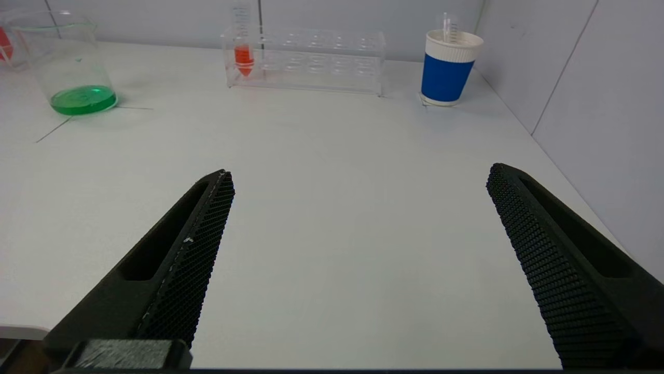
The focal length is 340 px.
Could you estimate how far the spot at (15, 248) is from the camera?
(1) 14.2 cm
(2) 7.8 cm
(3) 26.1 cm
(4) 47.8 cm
3
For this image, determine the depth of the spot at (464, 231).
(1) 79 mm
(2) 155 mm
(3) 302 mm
3
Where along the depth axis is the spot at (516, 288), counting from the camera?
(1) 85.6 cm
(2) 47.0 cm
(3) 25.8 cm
3
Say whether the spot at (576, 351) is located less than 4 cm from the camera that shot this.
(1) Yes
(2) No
2
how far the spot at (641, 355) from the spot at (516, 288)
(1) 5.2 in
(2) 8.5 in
2
